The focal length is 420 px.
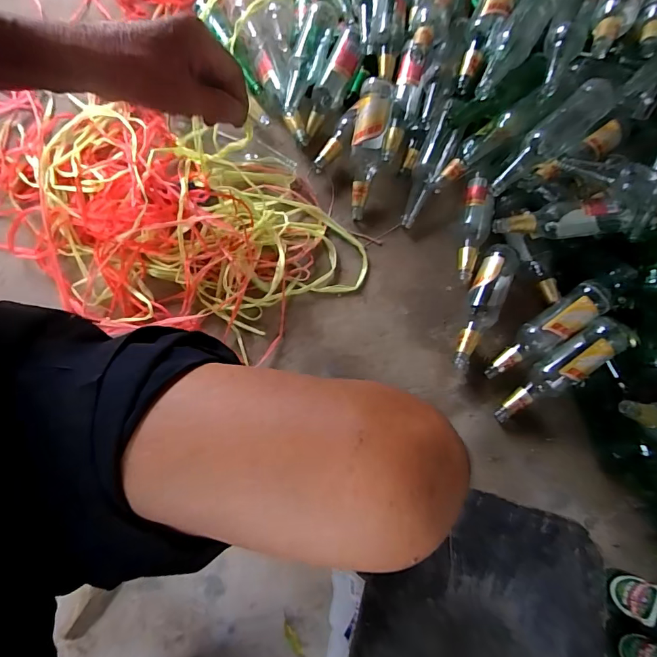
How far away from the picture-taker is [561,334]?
0.784 meters

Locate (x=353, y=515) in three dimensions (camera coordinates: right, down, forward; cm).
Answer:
(1.4, 10.3, 23.0)

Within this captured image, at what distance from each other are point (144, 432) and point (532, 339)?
73.9 cm

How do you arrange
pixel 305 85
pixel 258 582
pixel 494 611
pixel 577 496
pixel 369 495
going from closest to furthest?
pixel 369 495, pixel 494 611, pixel 258 582, pixel 577 496, pixel 305 85

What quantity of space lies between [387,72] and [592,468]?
918 millimetres

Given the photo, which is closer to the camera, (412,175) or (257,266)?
(257,266)

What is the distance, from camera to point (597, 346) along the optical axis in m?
0.749

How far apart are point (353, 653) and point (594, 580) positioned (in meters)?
0.326

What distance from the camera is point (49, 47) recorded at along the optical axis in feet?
0.957

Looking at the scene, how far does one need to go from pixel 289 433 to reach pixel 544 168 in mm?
779

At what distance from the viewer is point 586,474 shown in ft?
2.588

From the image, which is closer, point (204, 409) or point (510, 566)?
point (204, 409)

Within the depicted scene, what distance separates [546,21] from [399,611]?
1061 millimetres

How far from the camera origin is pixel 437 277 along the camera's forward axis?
34.50 inches

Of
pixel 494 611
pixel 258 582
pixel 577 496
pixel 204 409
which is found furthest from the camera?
pixel 577 496

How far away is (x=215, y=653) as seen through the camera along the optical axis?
0.648 meters

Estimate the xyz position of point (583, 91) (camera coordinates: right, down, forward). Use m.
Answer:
(0.462, -0.429, 0.756)

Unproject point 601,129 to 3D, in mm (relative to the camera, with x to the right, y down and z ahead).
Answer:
(532, -388, 813)

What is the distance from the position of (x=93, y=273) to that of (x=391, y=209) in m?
0.602

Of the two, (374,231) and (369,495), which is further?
(374,231)

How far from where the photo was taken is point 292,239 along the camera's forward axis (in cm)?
83.8

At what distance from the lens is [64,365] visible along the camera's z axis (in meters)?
0.290

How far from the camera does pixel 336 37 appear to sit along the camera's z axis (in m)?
0.929
